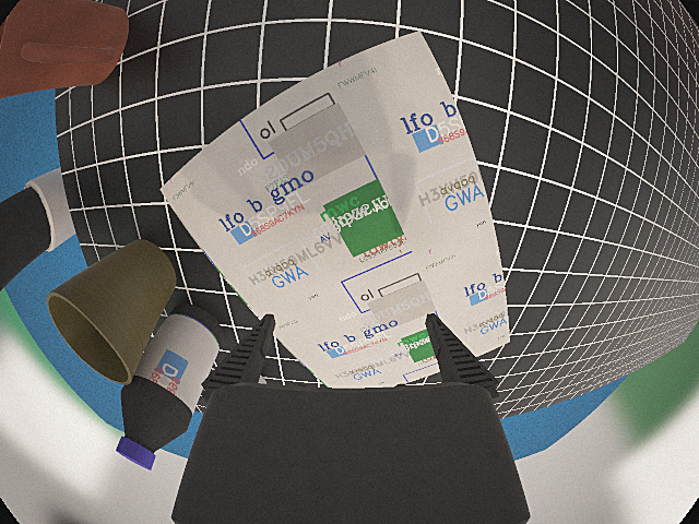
Out of the point at (428, 80) and the bottle at (168, 382), closest to the camera is the point at (428, 80).
Of the two, the cup at (114, 308) and the point at (392, 349), the farther is the point at (392, 349).
The estimated depth of the point at (580, 357) from the camera is 283 millimetres.
Looking through the camera, the point at (79, 193) is about 151 millimetres away.
In this image, the depth of the point at (367, 335) is roughly 231 millimetres.
In the depth comparison of the point at (96, 226) and the point at (105, 96), the closer one is the point at (105, 96).
The distance separating the point at (392, 349) and the bottle at (168, 382) is roughly 199 millimetres.
